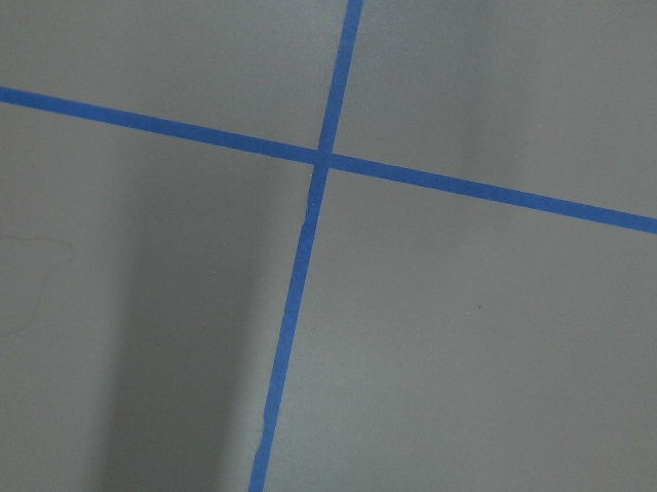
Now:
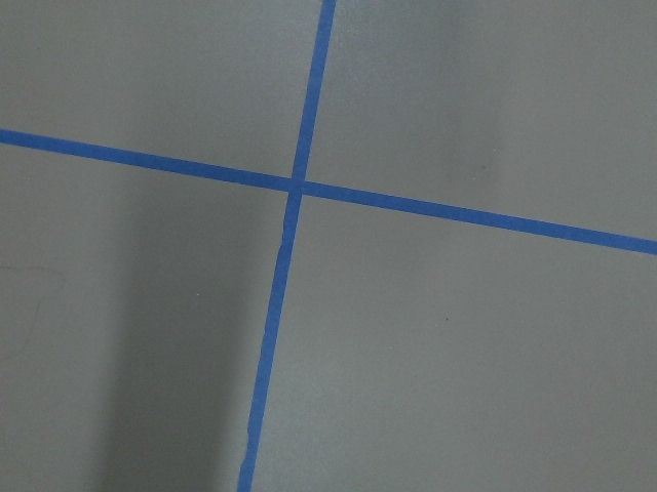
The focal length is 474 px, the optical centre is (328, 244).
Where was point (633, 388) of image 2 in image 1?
out of view
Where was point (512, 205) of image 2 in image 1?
[555, 186]
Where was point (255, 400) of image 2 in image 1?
[272, 385]
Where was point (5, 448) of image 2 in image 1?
[8, 427]
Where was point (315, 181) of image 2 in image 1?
[343, 154]
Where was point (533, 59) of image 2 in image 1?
[584, 28]
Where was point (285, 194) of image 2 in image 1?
[311, 166]
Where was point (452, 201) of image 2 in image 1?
[490, 180]
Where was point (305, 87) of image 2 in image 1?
[335, 51]
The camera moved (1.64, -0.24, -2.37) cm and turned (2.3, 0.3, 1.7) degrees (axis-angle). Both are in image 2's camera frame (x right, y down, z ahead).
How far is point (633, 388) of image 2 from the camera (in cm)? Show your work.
Match in image 1: out of view, so can't triangulate
Depth ≈ 35.6 cm
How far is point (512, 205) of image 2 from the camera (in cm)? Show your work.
Match in image 1: (555, 186)
Lens distortion: small
Without the rotation = (555, 186) rotated by (-2.3, -0.3, -1.7) degrees = (549, 199)
Parallax in x = 549 − 512 = 37 px
Pixels from centre = 549 − 328 = 221 px
Depth = (focal length × move right − pixels from centre × move ahead) ÷ parallax = (474 × 1.64 − 221 × (-2.37)) ÷ 37 = (777.36 − (-523.77)) ÷ 37 = 1301.13 ÷ 37 = 35.2 cm
